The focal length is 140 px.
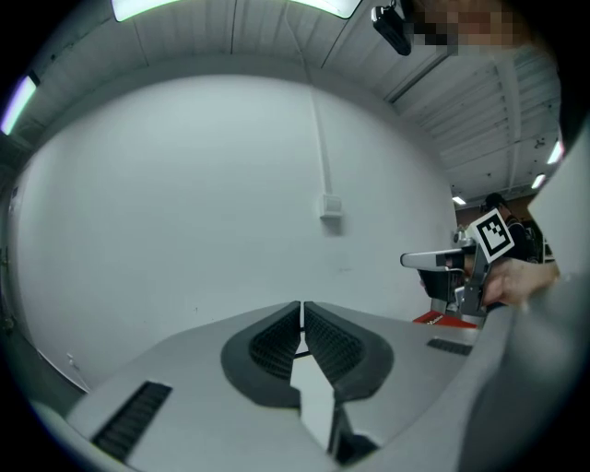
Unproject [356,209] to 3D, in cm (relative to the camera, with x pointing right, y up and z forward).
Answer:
(28.3, 12.2, 62.7)

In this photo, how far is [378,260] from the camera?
2.112ft

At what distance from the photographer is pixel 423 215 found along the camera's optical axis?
0.849 m

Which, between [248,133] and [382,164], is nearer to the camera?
[248,133]

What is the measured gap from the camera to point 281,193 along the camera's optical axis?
52.5cm

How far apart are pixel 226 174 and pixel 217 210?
14.3cm

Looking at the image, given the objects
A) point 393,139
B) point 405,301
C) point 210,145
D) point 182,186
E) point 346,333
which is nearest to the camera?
point 346,333

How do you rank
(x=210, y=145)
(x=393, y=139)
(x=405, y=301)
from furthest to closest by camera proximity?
1. (x=393, y=139)
2. (x=405, y=301)
3. (x=210, y=145)

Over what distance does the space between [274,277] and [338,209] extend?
36.0 centimetres

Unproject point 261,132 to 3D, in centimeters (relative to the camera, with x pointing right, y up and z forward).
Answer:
(-15.6, 45.4, 52.2)

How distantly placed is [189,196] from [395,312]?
45.86 inches

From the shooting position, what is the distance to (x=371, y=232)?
0.646 m

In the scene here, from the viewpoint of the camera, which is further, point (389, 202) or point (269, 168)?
point (389, 202)

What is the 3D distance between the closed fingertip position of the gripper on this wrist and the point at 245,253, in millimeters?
402

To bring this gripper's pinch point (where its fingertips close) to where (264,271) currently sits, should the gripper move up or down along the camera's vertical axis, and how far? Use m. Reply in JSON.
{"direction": "down", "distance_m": 0.076}

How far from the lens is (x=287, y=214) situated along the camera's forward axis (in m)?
0.523

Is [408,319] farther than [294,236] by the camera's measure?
Yes

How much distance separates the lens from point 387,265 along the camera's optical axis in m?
0.662

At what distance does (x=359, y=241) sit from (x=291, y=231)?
1.062 feet

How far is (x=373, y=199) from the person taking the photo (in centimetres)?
67.4

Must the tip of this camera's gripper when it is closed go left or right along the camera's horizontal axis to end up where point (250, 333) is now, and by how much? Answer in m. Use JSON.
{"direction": "left", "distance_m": 0.032}

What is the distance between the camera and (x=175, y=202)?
15.85 inches

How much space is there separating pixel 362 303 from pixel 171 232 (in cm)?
84.6

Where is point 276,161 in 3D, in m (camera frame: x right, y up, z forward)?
(-0.085, 0.302, 0.529)

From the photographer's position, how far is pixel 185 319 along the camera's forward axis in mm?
373

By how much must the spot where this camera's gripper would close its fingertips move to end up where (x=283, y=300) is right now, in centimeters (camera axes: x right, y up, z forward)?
(-5.7, -19.1, 37.8)

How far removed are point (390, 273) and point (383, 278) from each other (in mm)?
67
